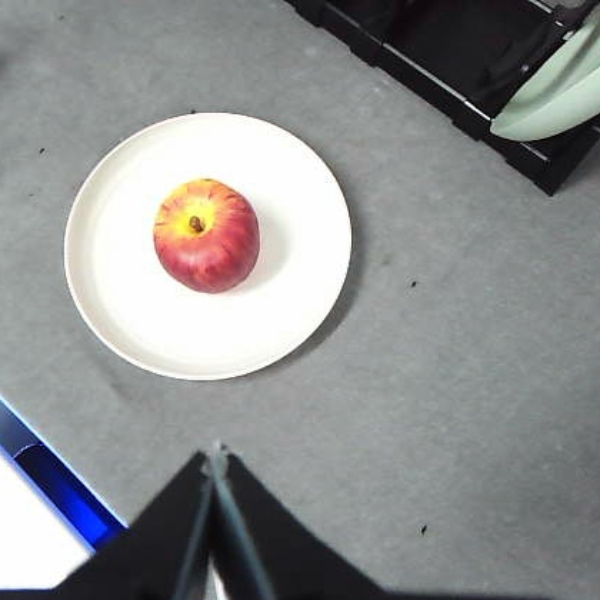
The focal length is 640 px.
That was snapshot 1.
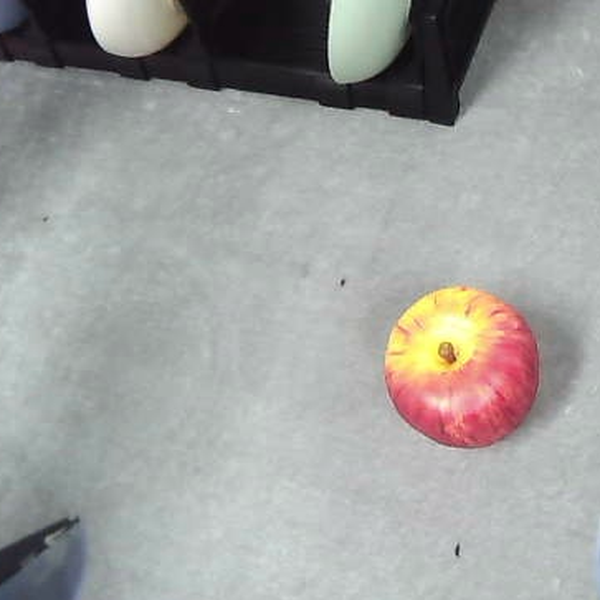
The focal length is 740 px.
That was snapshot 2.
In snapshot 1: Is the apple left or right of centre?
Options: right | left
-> left
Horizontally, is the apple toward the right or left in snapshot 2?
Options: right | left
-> right
